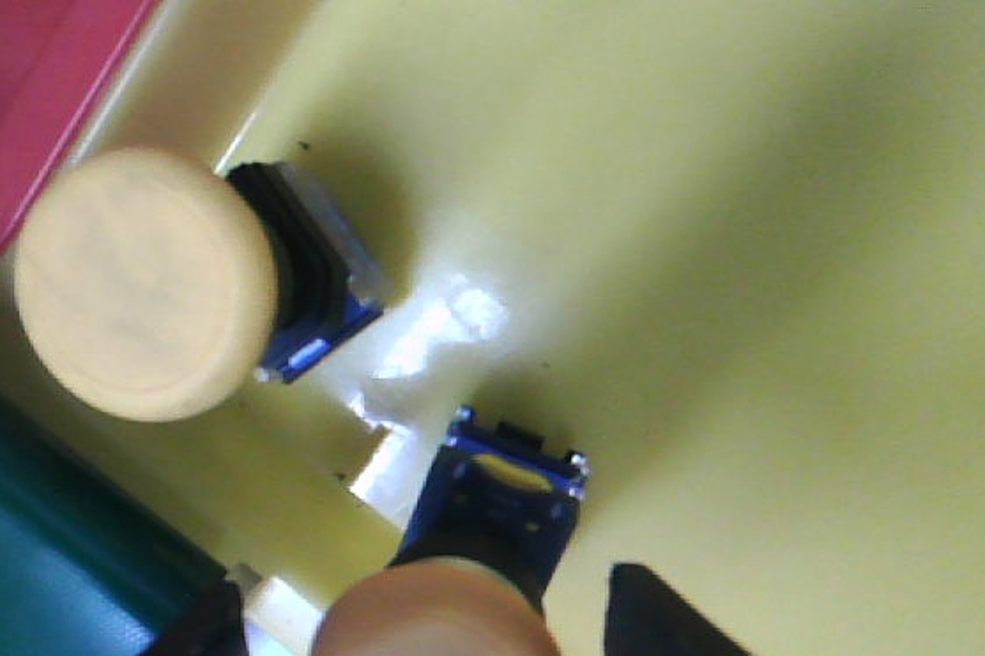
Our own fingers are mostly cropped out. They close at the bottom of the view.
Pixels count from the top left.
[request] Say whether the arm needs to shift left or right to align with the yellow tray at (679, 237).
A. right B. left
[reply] A.
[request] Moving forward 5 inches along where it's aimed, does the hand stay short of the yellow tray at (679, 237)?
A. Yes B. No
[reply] B.
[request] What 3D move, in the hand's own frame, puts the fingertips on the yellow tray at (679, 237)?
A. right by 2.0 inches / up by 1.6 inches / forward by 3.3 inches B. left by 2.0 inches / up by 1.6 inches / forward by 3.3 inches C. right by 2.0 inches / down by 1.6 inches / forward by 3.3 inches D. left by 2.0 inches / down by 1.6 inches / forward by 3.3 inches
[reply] A.
